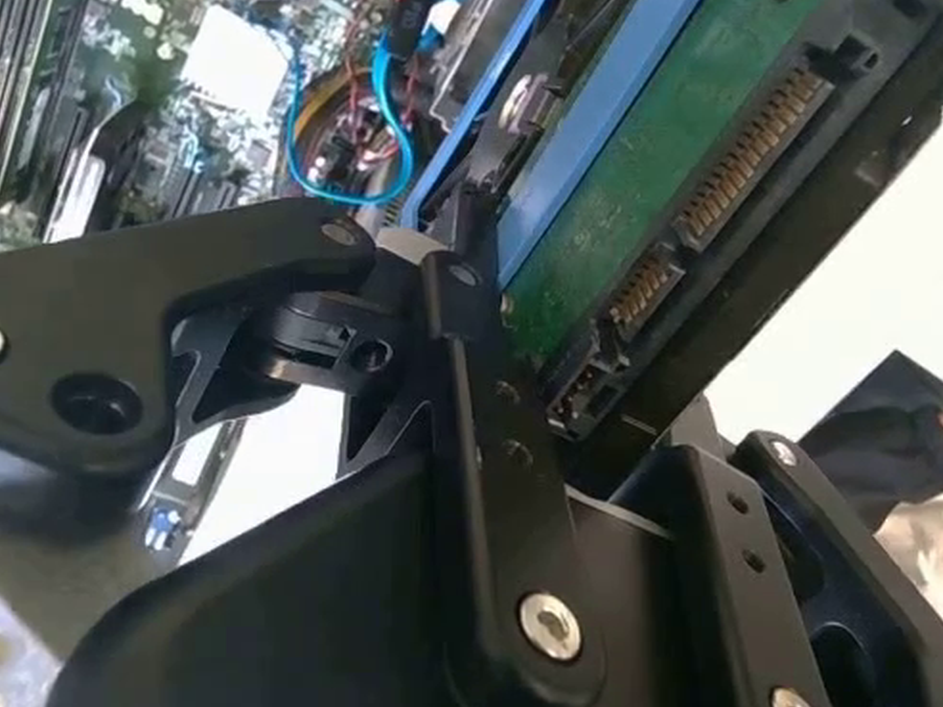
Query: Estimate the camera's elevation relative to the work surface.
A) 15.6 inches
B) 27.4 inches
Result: A
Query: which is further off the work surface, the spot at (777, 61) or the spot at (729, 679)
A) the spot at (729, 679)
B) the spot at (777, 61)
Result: A
